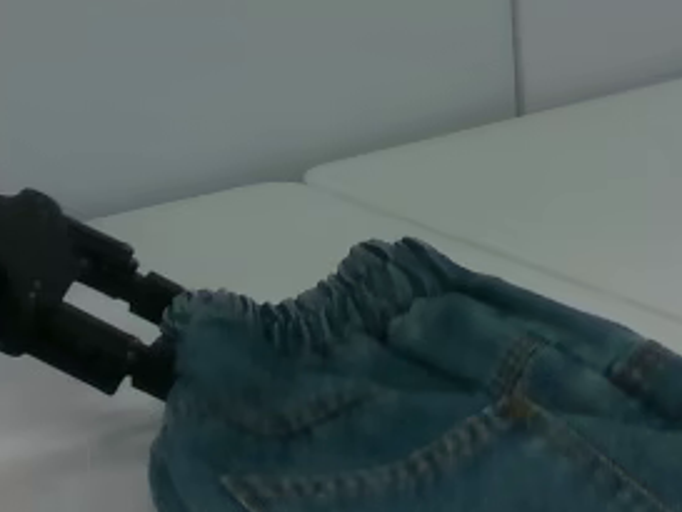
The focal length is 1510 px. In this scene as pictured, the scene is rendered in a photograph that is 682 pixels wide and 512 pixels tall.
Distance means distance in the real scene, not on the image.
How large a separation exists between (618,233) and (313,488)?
32.9cm

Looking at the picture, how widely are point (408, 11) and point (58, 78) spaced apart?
0.239 meters

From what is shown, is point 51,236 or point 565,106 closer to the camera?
point 51,236

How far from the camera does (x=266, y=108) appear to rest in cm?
93.7

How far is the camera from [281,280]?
748mm

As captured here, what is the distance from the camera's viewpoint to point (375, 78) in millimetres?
971

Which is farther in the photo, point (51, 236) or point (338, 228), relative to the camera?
point (338, 228)

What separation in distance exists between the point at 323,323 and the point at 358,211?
273 millimetres

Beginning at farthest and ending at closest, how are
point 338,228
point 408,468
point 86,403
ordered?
point 338,228 → point 86,403 → point 408,468

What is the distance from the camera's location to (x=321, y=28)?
94.2cm

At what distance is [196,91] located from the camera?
91.0cm

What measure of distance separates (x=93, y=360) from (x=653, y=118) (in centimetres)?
55.4

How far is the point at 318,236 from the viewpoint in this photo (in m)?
0.818

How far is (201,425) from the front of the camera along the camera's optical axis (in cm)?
53.2

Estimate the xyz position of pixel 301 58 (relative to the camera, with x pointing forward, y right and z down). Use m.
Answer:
(0.940, -0.025, -0.123)

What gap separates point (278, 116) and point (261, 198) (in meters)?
0.068

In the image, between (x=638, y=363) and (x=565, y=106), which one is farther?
(x=565, y=106)

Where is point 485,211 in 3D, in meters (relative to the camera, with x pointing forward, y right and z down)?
(0.839, 0.080, -0.025)

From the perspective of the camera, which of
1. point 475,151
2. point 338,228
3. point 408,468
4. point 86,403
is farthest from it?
point 475,151

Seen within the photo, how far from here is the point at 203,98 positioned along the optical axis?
0.913 m

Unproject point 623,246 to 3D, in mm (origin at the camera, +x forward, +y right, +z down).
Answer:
(758, 139, -5)

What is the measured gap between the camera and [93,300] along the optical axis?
73.8cm

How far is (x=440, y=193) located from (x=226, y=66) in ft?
0.508
